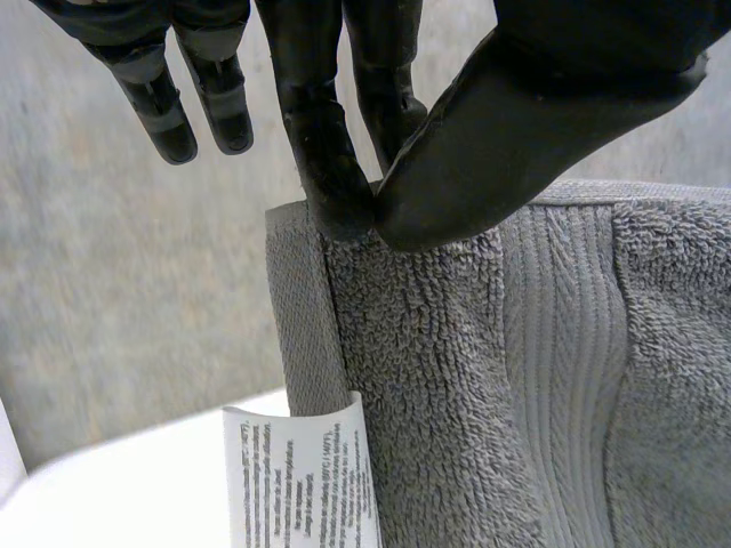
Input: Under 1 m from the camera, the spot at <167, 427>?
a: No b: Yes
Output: b
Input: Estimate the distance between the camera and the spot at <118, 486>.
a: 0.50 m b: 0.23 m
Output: a
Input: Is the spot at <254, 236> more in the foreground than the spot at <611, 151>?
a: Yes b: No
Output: a
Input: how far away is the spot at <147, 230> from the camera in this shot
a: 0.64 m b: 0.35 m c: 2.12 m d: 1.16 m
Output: a
